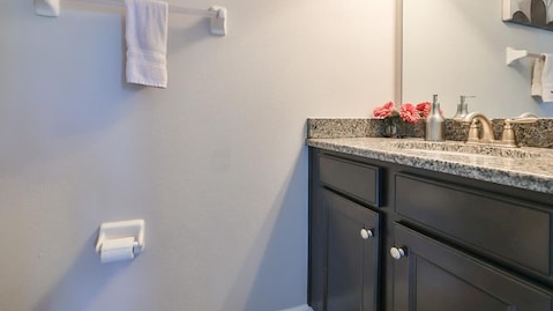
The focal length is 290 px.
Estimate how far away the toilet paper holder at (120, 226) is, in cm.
106.8
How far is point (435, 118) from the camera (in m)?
1.319
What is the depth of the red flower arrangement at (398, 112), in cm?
139.7
